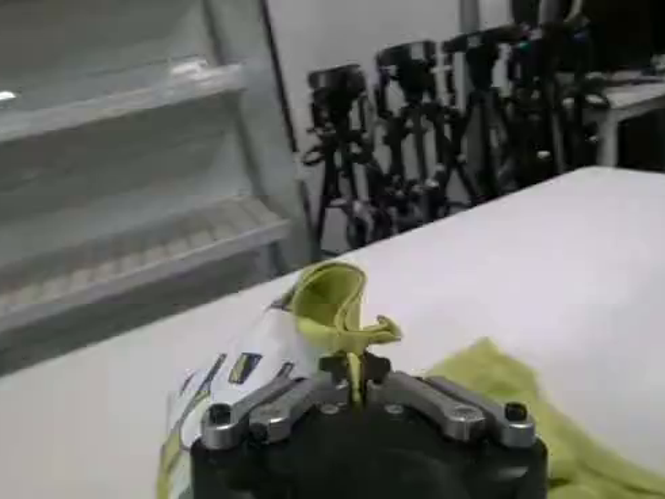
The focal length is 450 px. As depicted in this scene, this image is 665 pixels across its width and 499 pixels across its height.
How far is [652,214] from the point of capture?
0.625 metres

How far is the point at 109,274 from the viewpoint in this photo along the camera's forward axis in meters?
1.007

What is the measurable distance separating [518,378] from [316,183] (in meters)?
1.208

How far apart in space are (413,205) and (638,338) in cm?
100.5

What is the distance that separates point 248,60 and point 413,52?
1.755 ft

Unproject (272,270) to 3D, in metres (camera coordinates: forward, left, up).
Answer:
(1.500, 0.200, -0.071)

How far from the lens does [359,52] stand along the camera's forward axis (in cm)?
168.0

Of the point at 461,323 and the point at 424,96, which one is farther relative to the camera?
the point at 424,96

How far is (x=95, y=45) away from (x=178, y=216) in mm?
498

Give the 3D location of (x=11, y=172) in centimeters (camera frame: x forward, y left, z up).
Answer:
(115.9, 84.6, 20.1)

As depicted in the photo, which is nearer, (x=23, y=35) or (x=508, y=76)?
(x=23, y=35)

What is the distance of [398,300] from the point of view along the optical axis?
1.774ft

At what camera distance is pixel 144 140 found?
1.265 m

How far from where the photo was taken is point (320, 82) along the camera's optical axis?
48.92 inches

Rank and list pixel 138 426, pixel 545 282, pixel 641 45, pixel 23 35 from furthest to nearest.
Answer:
pixel 641 45, pixel 23 35, pixel 545 282, pixel 138 426

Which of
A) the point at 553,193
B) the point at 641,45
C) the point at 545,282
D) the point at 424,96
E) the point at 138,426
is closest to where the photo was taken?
the point at 138,426

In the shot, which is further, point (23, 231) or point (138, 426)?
point (23, 231)

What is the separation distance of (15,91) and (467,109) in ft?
4.344

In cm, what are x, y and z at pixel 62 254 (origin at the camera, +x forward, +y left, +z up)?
(120.6, 73.7, -1.3)

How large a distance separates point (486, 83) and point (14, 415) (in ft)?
4.828

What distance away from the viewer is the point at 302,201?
1.006 meters

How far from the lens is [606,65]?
1.735 m

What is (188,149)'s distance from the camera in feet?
4.321
